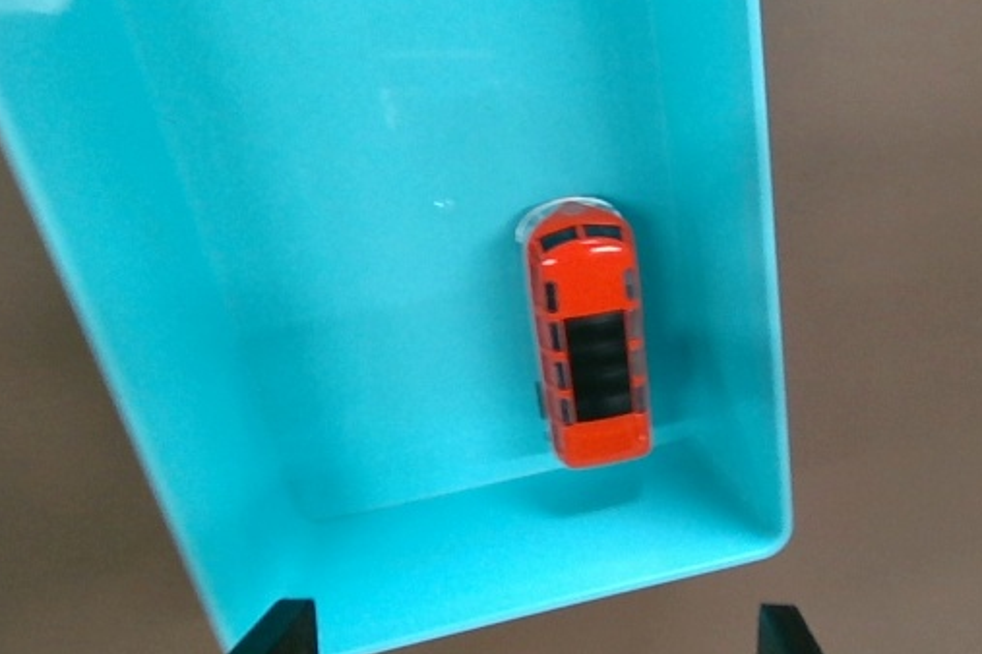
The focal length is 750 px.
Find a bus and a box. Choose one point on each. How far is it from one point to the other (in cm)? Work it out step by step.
Bus: at (589, 360), depth ~ 33.5 cm
Box: at (221, 227), depth ~ 33.6 cm
Offset across the image ~ 17.7 cm
Depth offset = 33.6 - 33.5 = 0.1 cm
Straight-line distance = sqrt(offset across the image**2 + depth offset**2) = sqrt(17.7**2 + 0.1**2) = 17.7 cm
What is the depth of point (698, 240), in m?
0.349
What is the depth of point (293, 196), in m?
0.338
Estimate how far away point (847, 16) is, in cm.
35.4
